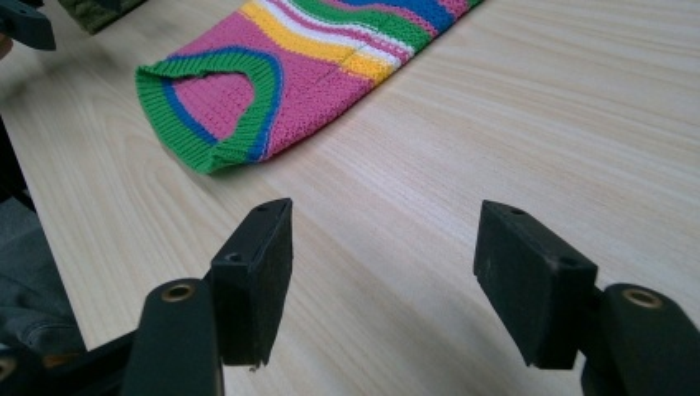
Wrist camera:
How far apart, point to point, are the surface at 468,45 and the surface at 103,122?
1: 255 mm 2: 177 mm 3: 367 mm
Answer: 1: 255 mm
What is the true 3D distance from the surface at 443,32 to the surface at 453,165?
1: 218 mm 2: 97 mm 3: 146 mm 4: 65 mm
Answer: 2: 97 mm
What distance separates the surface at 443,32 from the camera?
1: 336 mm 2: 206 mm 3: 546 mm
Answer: 2: 206 mm
